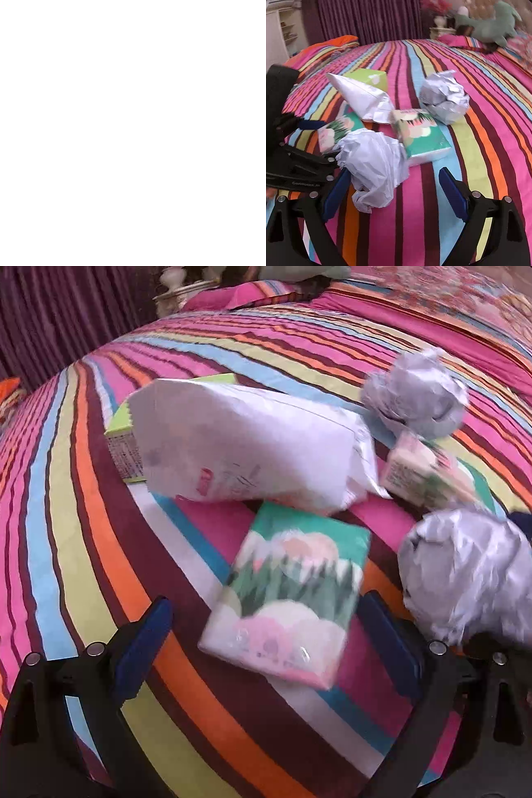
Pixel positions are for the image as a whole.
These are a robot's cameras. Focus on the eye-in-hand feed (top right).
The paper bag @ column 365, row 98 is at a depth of 15.2 cm.
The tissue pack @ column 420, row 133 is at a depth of 13.2 cm.
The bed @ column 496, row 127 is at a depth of 16.4 cm.
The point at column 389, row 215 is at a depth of 10.5 cm.
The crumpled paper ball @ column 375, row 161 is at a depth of 9.5 cm.
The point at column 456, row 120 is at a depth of 16.2 cm.
